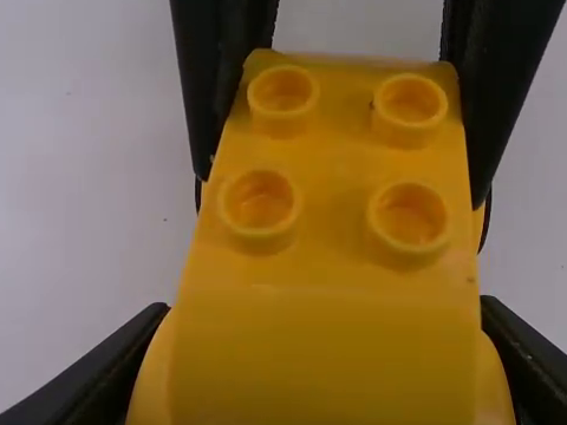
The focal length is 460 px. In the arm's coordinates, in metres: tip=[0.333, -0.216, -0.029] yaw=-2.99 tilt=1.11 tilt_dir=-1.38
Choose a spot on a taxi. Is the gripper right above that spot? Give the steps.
Taxi: at (345, 254)
Spot straight below the gripper: (320, 326)
Offset right in the image ≈ 0.006 m
Offset up in the image ≈ -0.006 m, ignoring height (the point only appears above the landing spot because of the viewpoint)
Image right, in the arm's axes = (cos(yaw), sin(yaw)) = (cos(-2.99), sin(-2.99)) = (-0.989, -0.151)
Image up, in the arm's axes = (-sin(yaw), cos(yaw)) = (0.151, -0.989)
Move = offset right × image right + offset up × image up = 0.006 × (-0.989, -0.151) + (-0.006) × (0.151, -0.989) = (-0.007, 0.005) m
New position = tip + move = (0.333, -0.216) + (-0.007, 0.005) = (0.326, -0.211) m
Length of the move = √((-0.007)² + 0.005²) = 0.009 m
Lined up (within 0.02 m)? 0.009 < 0.02, so yes
